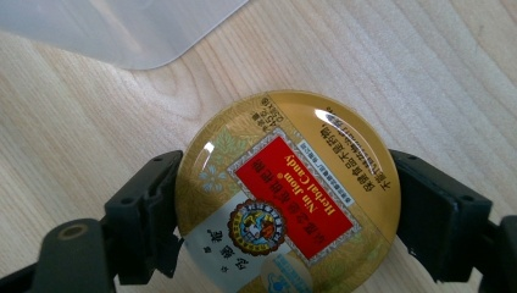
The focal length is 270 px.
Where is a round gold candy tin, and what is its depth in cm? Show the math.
Location: (288, 188)
Edges: (177, 191), (399, 191)
Span in pixels = 399 - 177 = 222 px
True span ~ 6.0 cm
Distance = focal length * true span / span in pixels = 270 * 6.0 / 222 = 7.3 cm
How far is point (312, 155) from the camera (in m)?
0.07
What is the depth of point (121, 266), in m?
0.07
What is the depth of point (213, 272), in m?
0.07
